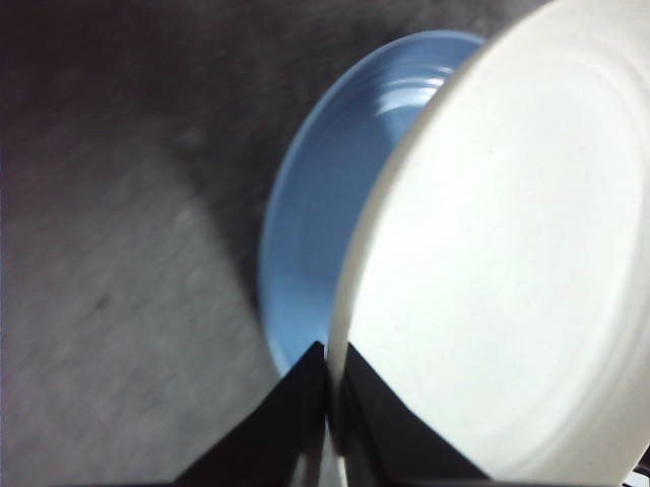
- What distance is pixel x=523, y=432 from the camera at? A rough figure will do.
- 0.21 metres
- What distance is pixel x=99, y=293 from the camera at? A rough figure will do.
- 0.18 metres
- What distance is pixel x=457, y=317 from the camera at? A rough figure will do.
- 0.15 metres
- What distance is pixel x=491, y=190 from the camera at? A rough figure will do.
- 0.14 metres
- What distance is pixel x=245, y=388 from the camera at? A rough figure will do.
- 0.22 metres
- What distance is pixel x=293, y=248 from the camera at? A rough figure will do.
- 0.21 metres
